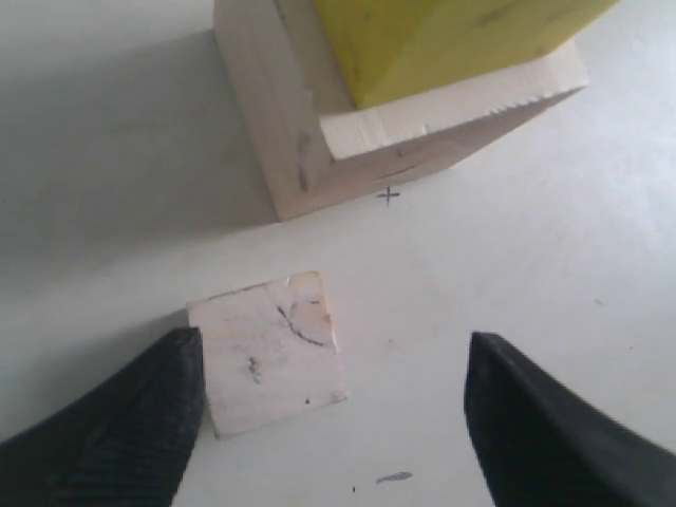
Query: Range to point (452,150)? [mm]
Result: 171 millimeters
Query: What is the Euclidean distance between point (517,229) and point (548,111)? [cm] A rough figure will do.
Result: 6 centimeters
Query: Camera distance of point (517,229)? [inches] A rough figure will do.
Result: 9 inches
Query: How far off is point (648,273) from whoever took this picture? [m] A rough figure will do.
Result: 0.24 meters
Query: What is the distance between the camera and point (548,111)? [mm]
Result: 237 millimeters
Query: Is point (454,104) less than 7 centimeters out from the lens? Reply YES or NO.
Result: NO
